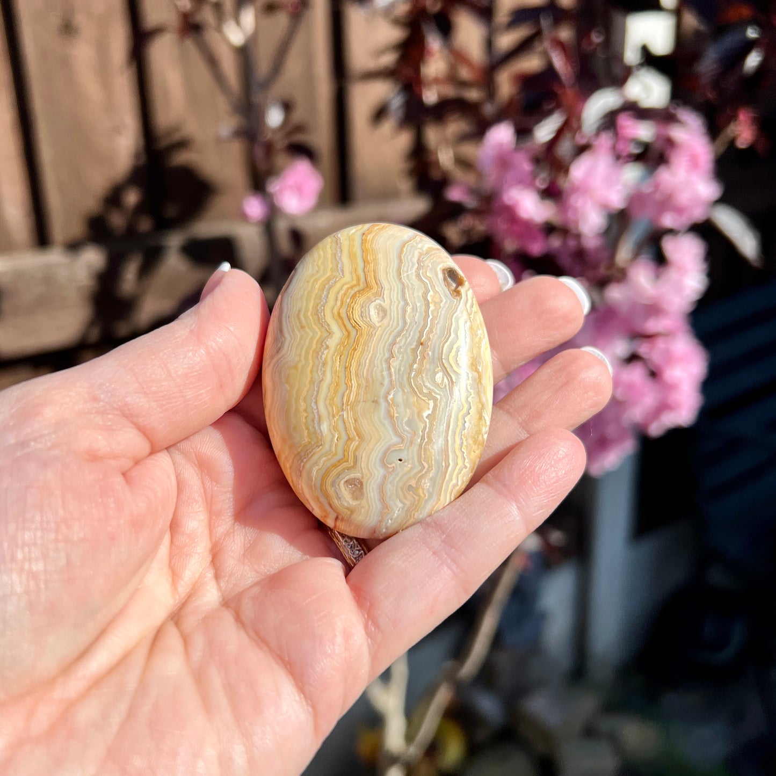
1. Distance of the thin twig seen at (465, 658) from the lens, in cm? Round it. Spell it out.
sixty-eight centimetres
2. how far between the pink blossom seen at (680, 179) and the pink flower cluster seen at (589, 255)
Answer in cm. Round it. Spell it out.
six centimetres
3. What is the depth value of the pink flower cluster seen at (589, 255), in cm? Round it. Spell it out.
sixty-one centimetres
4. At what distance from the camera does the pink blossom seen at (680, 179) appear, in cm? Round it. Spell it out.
fifty-nine centimetres
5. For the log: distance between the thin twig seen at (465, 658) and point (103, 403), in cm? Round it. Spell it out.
thirty-one centimetres
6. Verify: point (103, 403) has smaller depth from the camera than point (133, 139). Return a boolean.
true
